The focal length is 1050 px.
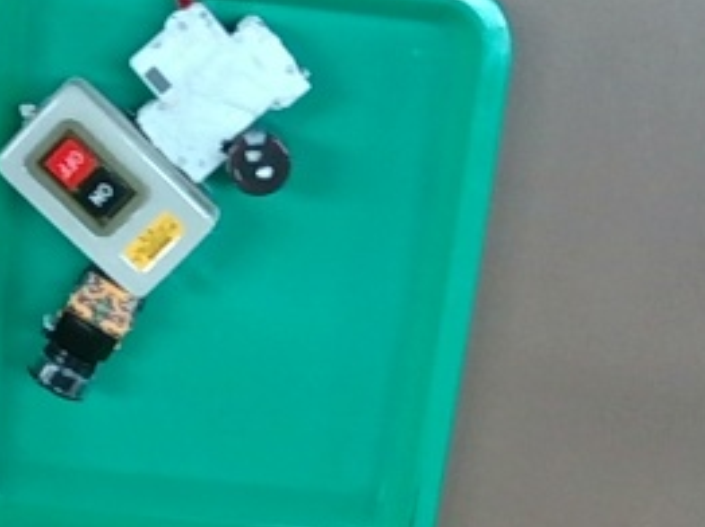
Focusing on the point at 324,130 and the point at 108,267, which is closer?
the point at 108,267

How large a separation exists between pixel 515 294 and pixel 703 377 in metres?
0.116

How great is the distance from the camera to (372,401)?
0.578 m

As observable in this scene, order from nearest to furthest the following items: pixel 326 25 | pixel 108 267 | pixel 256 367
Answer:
pixel 108 267 → pixel 326 25 → pixel 256 367

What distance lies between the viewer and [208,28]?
1.585 feet

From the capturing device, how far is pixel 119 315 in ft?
1.701

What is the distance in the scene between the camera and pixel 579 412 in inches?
23.56

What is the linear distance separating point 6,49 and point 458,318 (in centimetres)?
26.3

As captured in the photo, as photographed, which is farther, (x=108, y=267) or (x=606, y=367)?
(x=606, y=367)

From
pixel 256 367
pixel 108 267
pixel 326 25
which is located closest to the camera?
pixel 108 267

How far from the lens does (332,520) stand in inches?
23.36

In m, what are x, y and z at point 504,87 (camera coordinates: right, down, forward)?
(0.072, -0.086, 0.519)

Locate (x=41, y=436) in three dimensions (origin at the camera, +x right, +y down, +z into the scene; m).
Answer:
(-0.170, 0.095, 0.557)

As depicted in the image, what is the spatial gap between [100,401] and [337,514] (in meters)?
0.146

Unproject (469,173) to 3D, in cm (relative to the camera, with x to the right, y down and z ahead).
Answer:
(5.6, -4.5, 52.7)

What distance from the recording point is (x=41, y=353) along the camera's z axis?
51.8cm

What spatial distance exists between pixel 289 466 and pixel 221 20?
0.245 meters

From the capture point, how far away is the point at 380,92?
535 mm

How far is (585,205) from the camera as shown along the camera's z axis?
1.863 feet

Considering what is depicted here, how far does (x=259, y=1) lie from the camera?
1.672 feet

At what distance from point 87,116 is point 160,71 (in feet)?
0.137

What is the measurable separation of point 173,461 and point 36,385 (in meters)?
0.086
